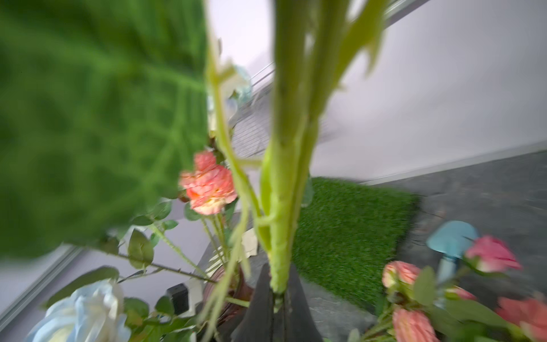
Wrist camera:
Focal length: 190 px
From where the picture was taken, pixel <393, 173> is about 22 inches away.
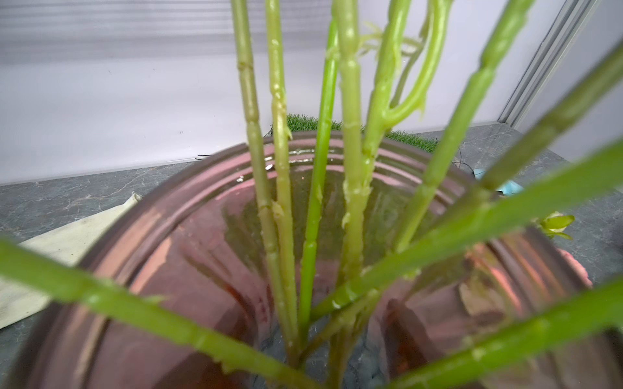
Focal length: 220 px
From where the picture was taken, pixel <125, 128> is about 16 inches away.
